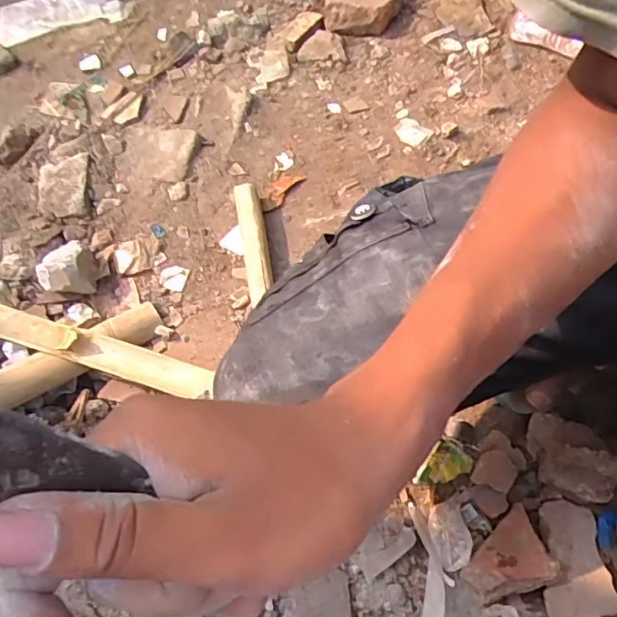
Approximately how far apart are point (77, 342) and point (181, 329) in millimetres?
128

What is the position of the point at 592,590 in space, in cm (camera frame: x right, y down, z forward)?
(28.6, 28.4, 52.0)

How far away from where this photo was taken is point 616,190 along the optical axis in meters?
0.249

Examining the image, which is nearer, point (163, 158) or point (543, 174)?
point (543, 174)

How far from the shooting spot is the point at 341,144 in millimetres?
817

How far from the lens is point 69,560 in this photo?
13.8cm

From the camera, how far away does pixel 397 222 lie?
0.379 m

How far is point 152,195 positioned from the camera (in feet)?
2.639

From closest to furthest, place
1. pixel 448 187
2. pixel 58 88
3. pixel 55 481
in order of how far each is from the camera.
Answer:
1. pixel 55 481
2. pixel 448 187
3. pixel 58 88

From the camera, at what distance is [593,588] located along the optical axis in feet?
1.710

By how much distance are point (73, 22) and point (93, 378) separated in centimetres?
75.0

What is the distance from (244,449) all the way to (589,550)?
53.5 cm

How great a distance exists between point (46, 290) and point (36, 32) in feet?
2.046

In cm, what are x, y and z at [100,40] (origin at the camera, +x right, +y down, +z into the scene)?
(-39.6, -51.1, 98.5)

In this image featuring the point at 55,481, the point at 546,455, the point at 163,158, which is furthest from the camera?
the point at 163,158

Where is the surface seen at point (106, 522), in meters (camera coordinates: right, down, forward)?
(-0.056, 0.059, 0.142)

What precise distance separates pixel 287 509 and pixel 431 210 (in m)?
0.287

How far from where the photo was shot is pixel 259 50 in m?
0.933

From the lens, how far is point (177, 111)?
889 millimetres

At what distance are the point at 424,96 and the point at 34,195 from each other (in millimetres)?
647

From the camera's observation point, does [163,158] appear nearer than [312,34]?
Yes

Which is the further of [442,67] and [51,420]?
[442,67]

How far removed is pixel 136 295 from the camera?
735 millimetres
